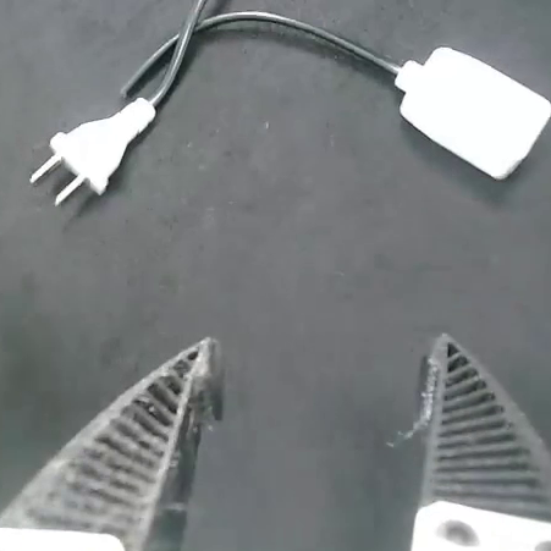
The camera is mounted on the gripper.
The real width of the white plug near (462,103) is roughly four centimetres.
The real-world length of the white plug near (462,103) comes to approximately six centimetres.
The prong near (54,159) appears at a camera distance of twenty-two centimetres.
